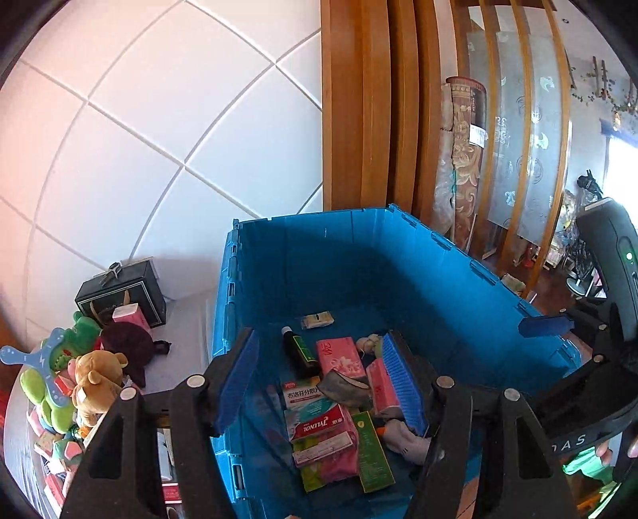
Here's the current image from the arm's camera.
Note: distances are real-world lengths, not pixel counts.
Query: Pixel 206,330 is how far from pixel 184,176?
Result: 448 mm.
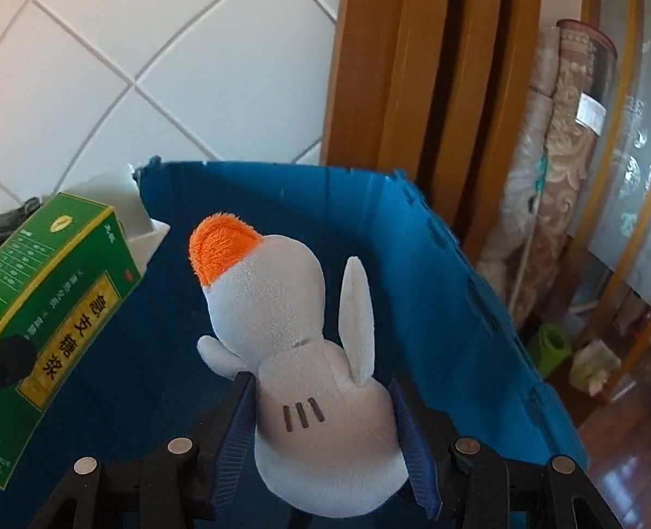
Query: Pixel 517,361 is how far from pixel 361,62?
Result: 631 mm.
